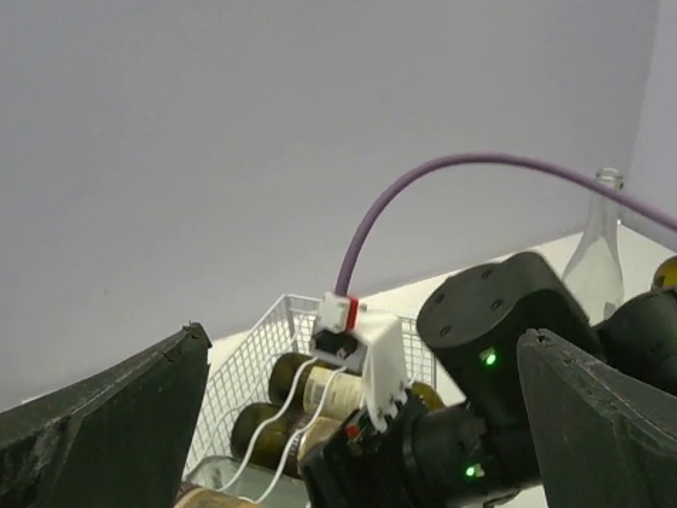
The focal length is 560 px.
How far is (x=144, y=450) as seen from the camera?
113 mm

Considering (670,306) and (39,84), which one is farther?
(39,84)

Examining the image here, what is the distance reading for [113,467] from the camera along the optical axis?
100 millimetres

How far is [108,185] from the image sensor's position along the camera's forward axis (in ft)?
2.458

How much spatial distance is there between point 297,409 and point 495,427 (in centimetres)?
44.0

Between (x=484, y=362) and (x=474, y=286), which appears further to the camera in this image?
(x=474, y=286)

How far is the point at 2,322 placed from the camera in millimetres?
776

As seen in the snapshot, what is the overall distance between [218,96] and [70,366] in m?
0.446

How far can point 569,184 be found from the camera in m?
1.040

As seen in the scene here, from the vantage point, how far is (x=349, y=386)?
2.158 feet

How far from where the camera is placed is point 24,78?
668 millimetres

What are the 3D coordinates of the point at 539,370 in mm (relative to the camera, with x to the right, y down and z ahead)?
(47, 27, 126)

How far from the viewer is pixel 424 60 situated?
0.827 m

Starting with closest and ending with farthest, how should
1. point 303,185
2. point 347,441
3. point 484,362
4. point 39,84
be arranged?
point 484,362 < point 347,441 < point 39,84 < point 303,185

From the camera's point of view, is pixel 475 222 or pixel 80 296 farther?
pixel 475 222

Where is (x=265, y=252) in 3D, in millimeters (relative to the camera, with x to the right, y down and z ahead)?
(-111, -2, 872)

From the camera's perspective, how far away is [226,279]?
2.845 ft

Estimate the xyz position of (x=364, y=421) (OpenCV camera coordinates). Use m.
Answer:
(0.015, 0.095, 0.312)

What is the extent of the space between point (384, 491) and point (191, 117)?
1.913 ft

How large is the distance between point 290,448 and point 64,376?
1.409ft

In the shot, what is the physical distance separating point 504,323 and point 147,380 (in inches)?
6.45

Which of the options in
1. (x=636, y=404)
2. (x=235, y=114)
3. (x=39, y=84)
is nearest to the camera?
(x=636, y=404)

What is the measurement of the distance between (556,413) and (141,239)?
75.2cm
